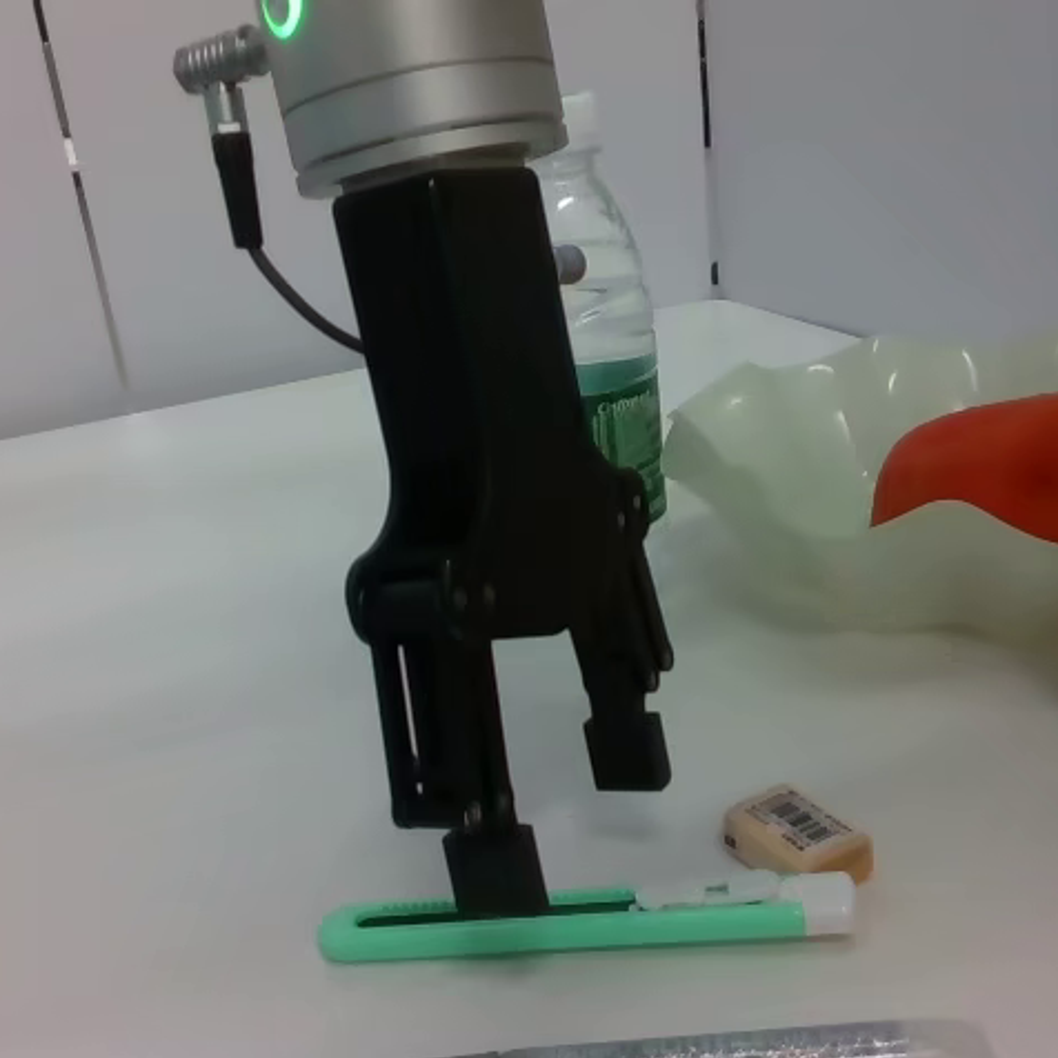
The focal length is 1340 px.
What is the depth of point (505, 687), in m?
0.45
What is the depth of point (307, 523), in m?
0.62
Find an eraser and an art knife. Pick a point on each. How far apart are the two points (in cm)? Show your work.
Eraser: at (796, 830), depth ≈ 33.6 cm
Art knife: at (581, 921), depth ≈ 32.0 cm
Offset in the image plane ≈ 5.7 cm
Depth offset = 33.6 − 32.0 = 1.6 cm
Total distance = √(offset in the image plane² + depth offset²) = √(5.7² + 1.6²) = 5.9 cm
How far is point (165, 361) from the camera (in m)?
0.85
